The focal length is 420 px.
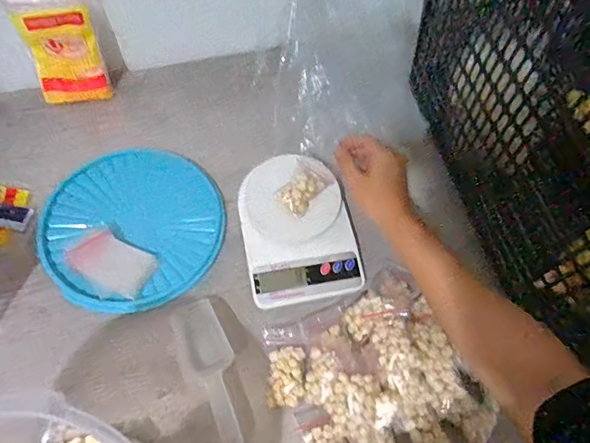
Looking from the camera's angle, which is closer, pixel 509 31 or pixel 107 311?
pixel 509 31

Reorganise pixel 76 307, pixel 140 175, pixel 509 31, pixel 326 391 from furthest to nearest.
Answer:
pixel 140 175
pixel 76 307
pixel 326 391
pixel 509 31

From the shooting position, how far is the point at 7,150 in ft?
1.845

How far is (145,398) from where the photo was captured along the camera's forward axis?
429 millimetres

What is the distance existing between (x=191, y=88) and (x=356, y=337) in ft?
1.357

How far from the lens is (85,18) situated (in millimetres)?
510

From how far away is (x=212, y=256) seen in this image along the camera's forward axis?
0.495m

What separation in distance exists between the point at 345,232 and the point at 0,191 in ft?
1.388

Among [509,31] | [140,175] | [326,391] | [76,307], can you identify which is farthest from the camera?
[140,175]

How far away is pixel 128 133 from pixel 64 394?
363 millimetres

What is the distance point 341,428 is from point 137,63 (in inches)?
20.87

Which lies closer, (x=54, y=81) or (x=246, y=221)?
(x=246, y=221)

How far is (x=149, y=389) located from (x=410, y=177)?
402 mm

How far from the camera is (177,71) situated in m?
0.599

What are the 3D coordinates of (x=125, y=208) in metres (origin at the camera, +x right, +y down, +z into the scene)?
(-0.205, -0.016, 0.509)

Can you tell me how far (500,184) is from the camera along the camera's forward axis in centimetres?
40.5

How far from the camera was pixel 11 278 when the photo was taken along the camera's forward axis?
46.4 cm

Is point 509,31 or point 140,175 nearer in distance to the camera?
point 509,31

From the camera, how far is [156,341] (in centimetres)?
45.3

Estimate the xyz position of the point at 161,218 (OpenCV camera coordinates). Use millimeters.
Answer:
(-161, -3, 506)

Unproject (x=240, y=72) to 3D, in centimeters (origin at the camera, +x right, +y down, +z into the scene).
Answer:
(-7.7, -20.9, 59.1)

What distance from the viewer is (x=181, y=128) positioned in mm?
629

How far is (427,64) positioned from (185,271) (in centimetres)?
38.9
